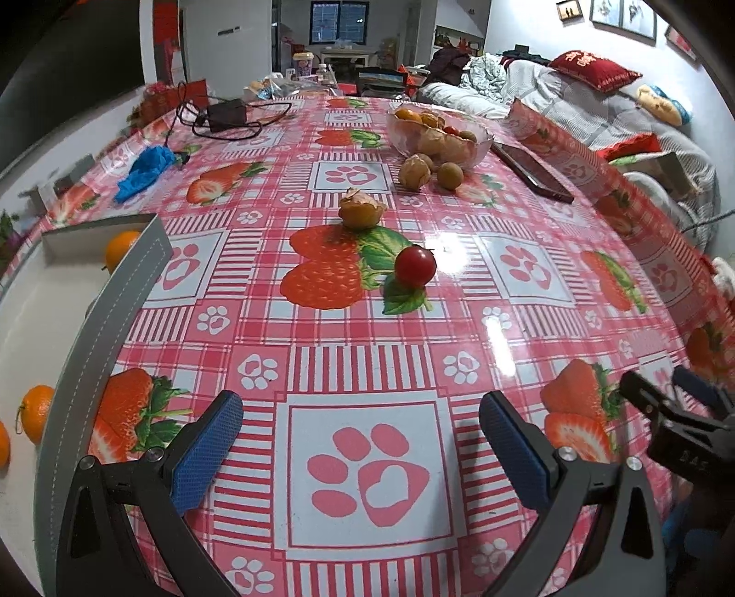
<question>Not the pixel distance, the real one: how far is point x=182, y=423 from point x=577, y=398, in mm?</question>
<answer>203</answer>
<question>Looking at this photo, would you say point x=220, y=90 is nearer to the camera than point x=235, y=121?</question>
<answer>no</answer>
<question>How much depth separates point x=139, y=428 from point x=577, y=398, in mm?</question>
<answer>23</answer>
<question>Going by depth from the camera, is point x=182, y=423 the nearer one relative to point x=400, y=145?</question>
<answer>yes</answer>
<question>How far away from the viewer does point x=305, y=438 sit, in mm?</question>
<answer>106</answer>
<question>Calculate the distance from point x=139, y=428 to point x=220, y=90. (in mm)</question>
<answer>4789</answer>
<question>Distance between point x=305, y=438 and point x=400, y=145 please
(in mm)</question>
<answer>282</answer>
